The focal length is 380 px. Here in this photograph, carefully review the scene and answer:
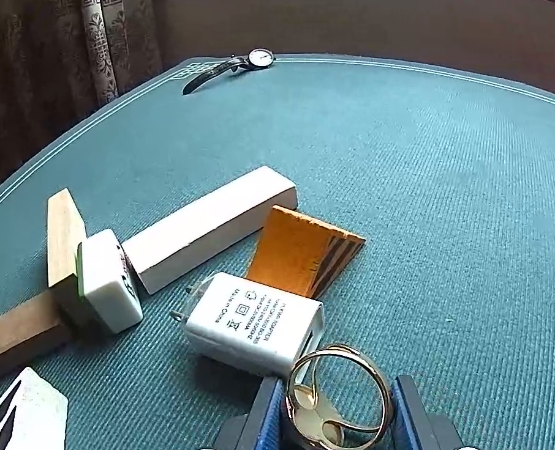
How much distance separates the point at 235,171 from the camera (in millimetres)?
247

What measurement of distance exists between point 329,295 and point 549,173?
0.188 meters

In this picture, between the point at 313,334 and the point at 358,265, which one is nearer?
the point at 313,334

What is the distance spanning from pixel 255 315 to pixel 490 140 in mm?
229

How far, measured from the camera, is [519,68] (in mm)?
475

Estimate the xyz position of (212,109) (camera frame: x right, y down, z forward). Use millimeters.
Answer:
(-64, -111, 349)

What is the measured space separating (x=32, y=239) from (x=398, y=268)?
0.797ft

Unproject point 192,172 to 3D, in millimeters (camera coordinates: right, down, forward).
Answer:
(-59, -37, 255)

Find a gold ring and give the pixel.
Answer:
[339, 402]

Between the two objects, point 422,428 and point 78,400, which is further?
point 78,400

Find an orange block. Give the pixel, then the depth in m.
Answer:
(299, 252), 0.149 m

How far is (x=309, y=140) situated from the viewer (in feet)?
0.879

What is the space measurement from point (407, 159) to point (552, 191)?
10.0 cm

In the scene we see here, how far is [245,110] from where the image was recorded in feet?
1.086

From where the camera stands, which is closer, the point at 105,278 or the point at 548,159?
the point at 105,278

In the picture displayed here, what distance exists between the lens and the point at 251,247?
0.185 meters

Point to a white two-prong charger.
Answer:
[256, 326]

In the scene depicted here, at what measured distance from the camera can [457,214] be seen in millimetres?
187

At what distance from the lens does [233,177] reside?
9.49 inches

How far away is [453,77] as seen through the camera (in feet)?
1.224
